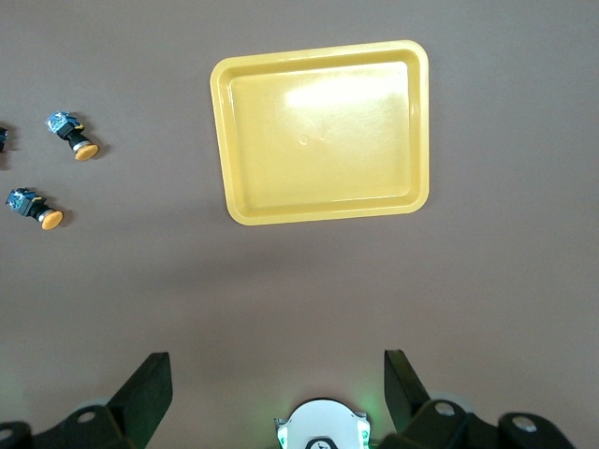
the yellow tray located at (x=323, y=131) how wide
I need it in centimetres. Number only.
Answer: 33
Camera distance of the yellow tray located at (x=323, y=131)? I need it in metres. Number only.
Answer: 0.60
